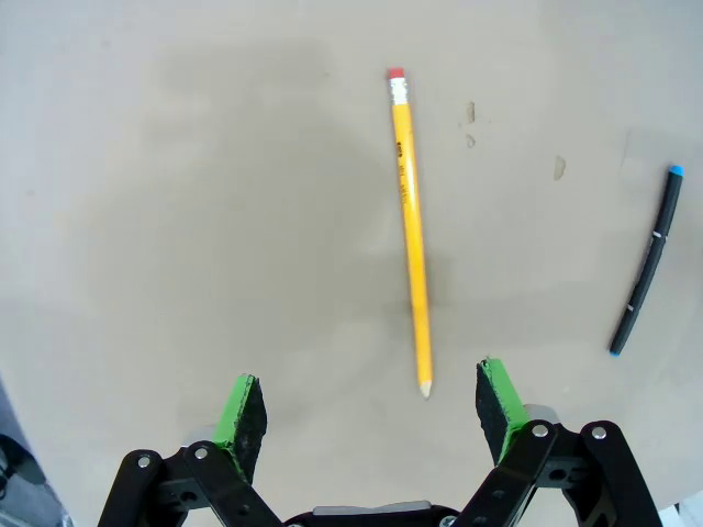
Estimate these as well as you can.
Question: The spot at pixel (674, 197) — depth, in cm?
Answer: 19.0 centimetres

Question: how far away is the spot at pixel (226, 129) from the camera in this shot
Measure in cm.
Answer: 17.6 centimetres

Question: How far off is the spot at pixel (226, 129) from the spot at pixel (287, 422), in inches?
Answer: 6.9 inches

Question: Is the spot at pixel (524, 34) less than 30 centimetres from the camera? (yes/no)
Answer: yes

